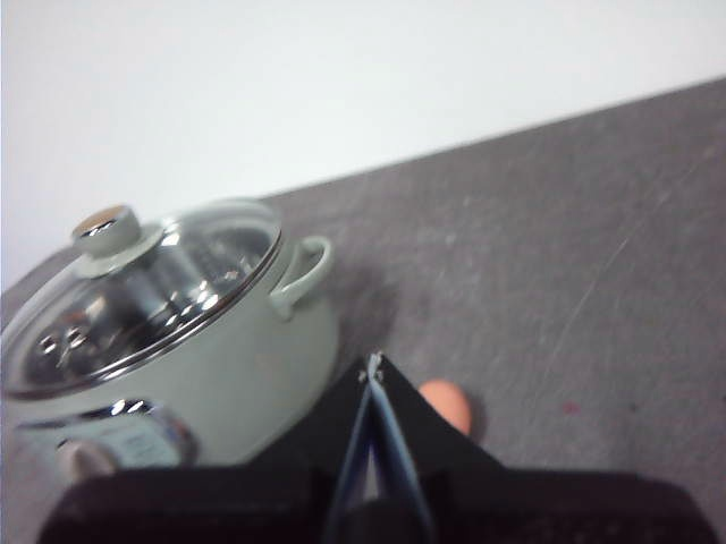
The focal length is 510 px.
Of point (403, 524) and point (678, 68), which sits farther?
point (678, 68)

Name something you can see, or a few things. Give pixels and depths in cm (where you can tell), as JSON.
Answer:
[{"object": "pot", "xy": [183, 341], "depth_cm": 31.0}, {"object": "egg", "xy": [445, 404]}]

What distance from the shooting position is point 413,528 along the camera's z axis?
76 mm

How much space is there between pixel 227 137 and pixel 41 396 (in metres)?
0.63

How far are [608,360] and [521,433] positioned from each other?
0.276 ft

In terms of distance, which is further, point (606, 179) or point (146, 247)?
point (606, 179)

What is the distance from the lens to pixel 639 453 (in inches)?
11.76

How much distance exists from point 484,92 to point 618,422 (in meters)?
0.56

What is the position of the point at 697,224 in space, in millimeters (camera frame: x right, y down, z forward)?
(282, -39, 447)

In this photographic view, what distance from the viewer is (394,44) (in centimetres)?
73.3

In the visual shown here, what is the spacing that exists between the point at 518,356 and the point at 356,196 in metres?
0.42

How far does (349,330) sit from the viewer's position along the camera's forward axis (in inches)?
19.33

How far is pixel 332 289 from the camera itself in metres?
0.56

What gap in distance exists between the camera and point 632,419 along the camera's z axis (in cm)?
31.8

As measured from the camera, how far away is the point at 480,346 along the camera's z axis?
414 mm

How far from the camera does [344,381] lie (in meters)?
0.11

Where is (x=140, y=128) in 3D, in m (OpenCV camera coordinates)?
(-0.397, -0.243, 0.880)

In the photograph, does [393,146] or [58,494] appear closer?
[58,494]
